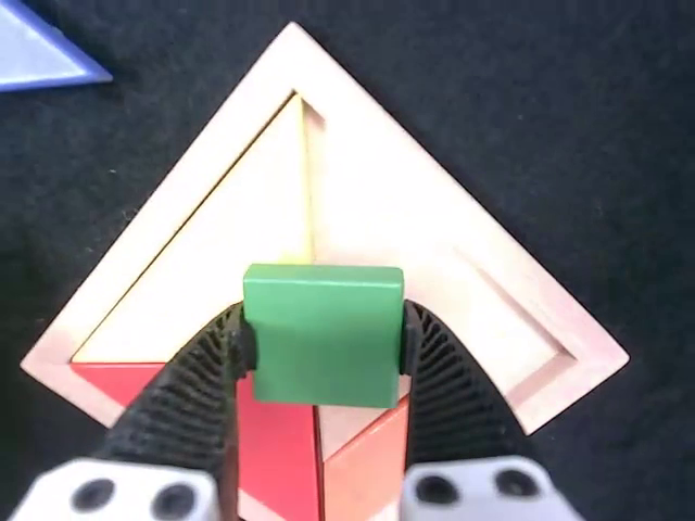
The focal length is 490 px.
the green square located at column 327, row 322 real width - 0.036 m
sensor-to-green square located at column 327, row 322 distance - 0.119 m
